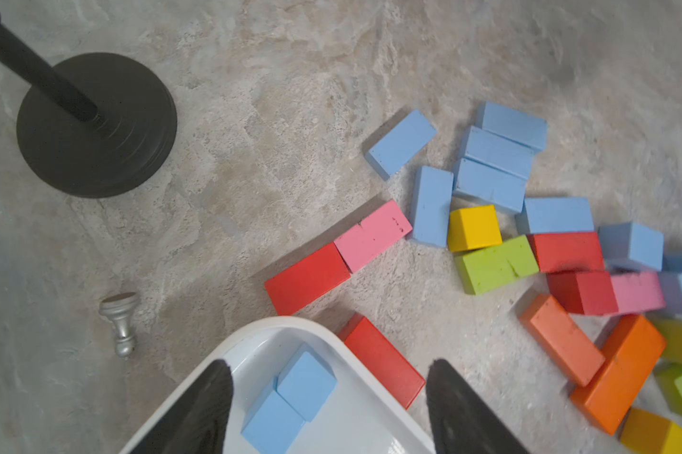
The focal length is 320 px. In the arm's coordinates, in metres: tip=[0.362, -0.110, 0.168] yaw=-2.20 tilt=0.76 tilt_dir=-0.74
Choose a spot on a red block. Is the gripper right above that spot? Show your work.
Red block: at (311, 277)
Spot straight below the gripper: (313, 329)
Gap right in the image ≈ 0.000 m
Gap up in the image ≈ 0.029 m
Image right, in the arm's axes = (cos(yaw), sin(yaw)) = (cos(-2.20), sin(-2.20)) = (-0.589, -0.808)
Image up, in the arm's axes = (-sin(yaw), cos(yaw)) = (0.808, -0.589)
Move = gap right × image right + gap up × image up = 0.000 × (-0.589, -0.808) + 0.029 × (0.808, -0.589) = (0.023, -0.017) m
Goal = tip + move = (0.362, -0.110) + (0.023, -0.017) = (0.385, -0.127) m
Length of the move = √(0.023² + (-0.017)²) = 0.029 m
Lined up (within 0.02 m)? 0.029 ≥ 0.02, so no
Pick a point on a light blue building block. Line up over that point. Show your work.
Light blue building block: at (412, 133)
Spot straight below the gripper: (313, 329)
Gap right in the image ≈ 0.084 m
Gap up in the image ≈ 0.140 m
Image right, in the arm's axes = (cos(yaw), sin(yaw)) = (cos(-2.20), sin(-2.20)) = (-0.589, -0.808)
Image up, in the arm's axes = (-sin(yaw), cos(yaw)) = (0.808, -0.589)
Move = gap right × image right + gap up × image up = 0.084 × (-0.589, -0.808) + 0.140 × (0.808, -0.589) = (0.064, -0.150) m
Goal = tip + move = (0.362, -0.110) + (0.064, -0.150) = (0.426, -0.260) m
Length of the move = √(0.064² + (-0.150)²) = 0.163 m
Lined up already (within 0.02 m)? 0.163 ≥ 0.02, so no
